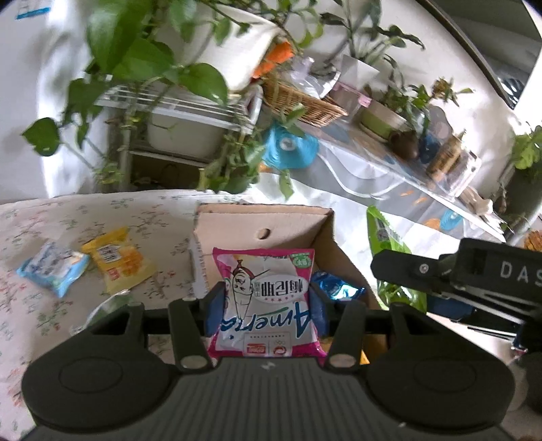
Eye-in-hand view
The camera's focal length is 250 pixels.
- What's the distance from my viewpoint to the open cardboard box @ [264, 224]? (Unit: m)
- Estimated at 0.314 m.
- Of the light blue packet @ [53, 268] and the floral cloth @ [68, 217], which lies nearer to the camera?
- The light blue packet is closer to the camera.
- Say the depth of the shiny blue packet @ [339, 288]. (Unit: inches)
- The camera is 10.6 in from the shiny blue packet @ [339, 288].
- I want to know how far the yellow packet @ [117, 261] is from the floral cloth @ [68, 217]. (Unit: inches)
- I get 5.1 in.
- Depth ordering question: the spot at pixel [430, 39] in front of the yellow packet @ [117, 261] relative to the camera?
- Nope.
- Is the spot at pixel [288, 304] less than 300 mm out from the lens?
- Yep.
